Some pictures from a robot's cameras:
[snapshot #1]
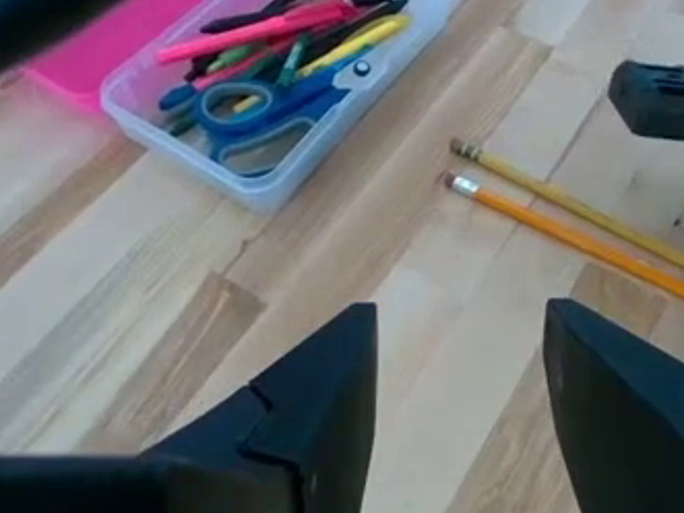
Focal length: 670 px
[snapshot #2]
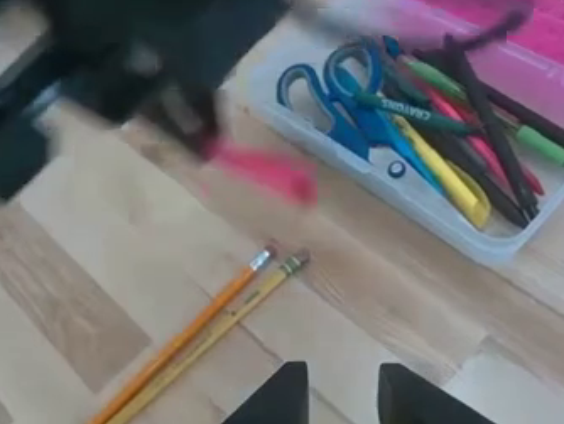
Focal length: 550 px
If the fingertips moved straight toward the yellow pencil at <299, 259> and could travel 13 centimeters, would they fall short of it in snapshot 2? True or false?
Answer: True
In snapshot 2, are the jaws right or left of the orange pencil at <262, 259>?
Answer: Right
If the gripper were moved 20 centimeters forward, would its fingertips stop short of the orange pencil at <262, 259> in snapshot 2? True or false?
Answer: True
